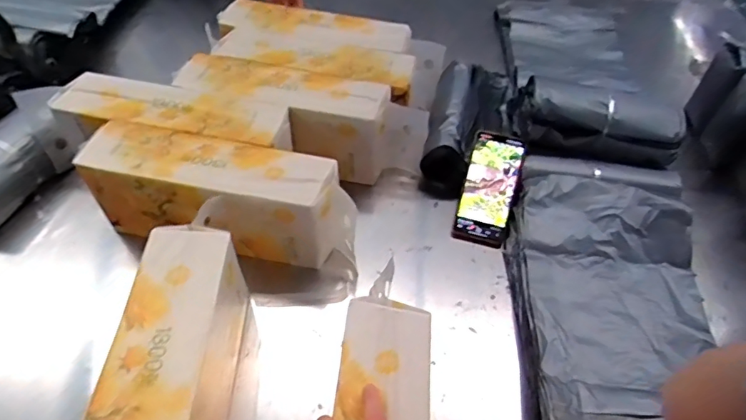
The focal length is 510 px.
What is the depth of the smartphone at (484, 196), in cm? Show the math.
Edges: (503, 135), (476, 243)
Actual size across the view ≈ 16.7 cm
Size in the image = √((503 - 476)² + (243 - 135)²) = 111 px
Depth = focal length × actual size / size in the image = 510 × 16.7 / 111 = 76.7 cm
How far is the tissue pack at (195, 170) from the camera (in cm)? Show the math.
Edges: (75, 168), (356, 219)
Actual size across the view ≈ 38.2 cm
Size in the image = √((356 - 75)² + (219 - 168)²) = 286 px
Depth = focal length × actual size / size in the image = 510 × 38.2 / 286 = 68.1 cm
